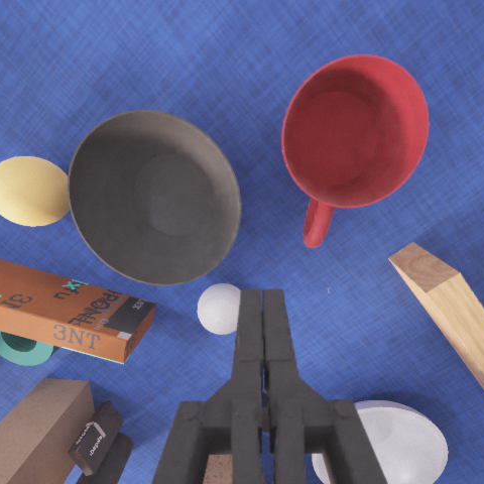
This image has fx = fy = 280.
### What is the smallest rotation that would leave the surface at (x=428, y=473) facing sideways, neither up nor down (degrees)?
around 21°

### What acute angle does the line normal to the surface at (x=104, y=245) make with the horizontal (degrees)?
around 19°

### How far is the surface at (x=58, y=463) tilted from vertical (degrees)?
around 0°

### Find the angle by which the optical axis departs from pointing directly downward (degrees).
around 19°

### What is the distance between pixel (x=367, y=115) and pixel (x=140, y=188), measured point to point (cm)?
around 17.1 cm

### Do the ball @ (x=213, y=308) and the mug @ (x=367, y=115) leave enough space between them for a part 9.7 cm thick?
no

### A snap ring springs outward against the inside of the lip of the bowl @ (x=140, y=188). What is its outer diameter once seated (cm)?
around 10.8 cm

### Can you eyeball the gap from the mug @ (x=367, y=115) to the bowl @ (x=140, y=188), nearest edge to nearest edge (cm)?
around 3.0 cm

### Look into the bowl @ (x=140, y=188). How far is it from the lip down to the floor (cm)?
around 3.9 cm

